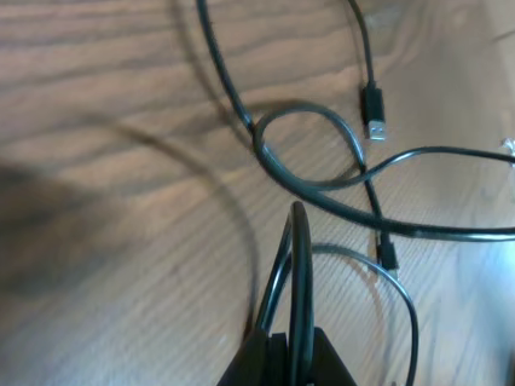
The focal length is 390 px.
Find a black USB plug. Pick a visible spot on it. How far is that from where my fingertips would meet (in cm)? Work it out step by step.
Where the fingertips would meet: at (284, 350), depth ≈ 9.5 cm
Black USB plug: at (372, 105), depth ≈ 28.3 cm
Ahead = object depth − fingertip depth = 28.3 − 9.5 = 18.8 cm
Right of the fingertips ≈ 6.2 cm
Down from the fingertips ≈ -10.9 cm
Total distance = √(ahead² + right² + down²) = √(18.8² + 6.2² + (-10.9)²) = 22.6 cm
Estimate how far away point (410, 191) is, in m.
0.323
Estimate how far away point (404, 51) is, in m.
0.373
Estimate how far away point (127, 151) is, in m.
0.145
